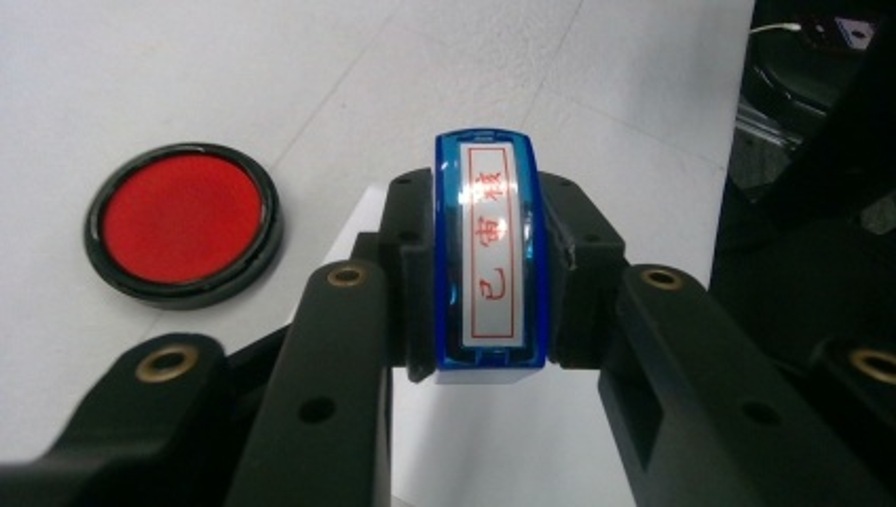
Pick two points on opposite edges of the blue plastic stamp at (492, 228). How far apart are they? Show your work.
True span ≈ 5.1 cm
Edge pixels: (492, 129), (492, 366)
Span in the image = 366 - 129 = 237 px
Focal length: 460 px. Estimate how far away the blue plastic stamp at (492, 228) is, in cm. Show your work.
Distance from the camera = focal length · true span / span in the image = 460 · 5.1 / 237 = 9.9 cm
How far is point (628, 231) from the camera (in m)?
0.214
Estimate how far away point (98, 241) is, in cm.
16.4
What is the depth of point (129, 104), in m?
0.205
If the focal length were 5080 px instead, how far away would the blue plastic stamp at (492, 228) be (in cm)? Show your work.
Distance from the camera = focal length · true span / span in the image = 5080 · 5.1 / 237 = 109.3 cm
